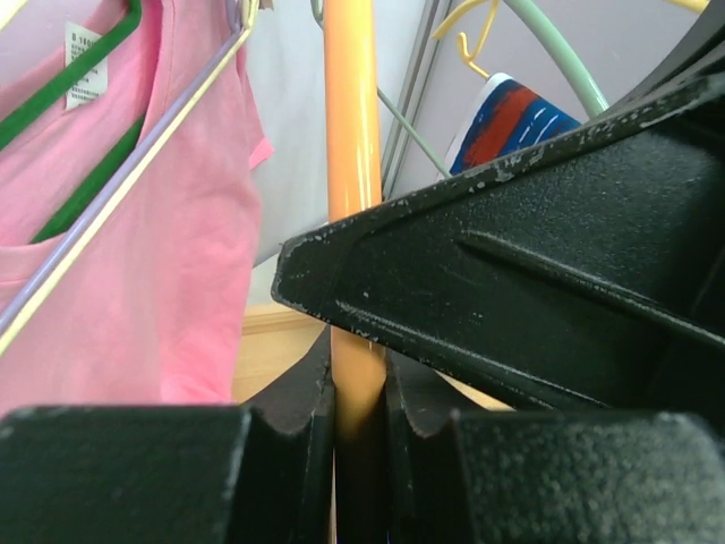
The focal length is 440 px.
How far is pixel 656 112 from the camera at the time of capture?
7.1 cm

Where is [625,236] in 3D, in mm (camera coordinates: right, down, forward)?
(47, -6, 77)

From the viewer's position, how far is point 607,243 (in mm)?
78

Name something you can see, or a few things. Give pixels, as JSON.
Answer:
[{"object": "orange hanger", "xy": [351, 113]}]

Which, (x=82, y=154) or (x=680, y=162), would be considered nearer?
(x=680, y=162)

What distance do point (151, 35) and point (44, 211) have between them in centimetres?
12.2

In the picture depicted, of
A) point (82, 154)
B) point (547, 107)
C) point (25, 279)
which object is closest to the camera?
point (25, 279)

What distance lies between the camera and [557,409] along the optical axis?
0.263ft

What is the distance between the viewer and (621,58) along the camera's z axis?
20.09 inches

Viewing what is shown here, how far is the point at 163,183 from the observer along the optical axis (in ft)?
1.06

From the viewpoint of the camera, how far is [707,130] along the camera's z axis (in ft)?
0.24

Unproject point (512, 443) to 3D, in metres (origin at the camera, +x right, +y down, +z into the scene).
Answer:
(0.011, 0.012, 0.031)

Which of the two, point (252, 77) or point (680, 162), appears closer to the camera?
point (680, 162)

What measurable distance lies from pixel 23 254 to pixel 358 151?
0.586 ft

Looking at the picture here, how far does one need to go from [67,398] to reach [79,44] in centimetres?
20.6

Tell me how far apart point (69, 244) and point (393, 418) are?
195mm

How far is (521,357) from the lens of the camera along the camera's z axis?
83 millimetres

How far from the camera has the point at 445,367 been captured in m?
0.08
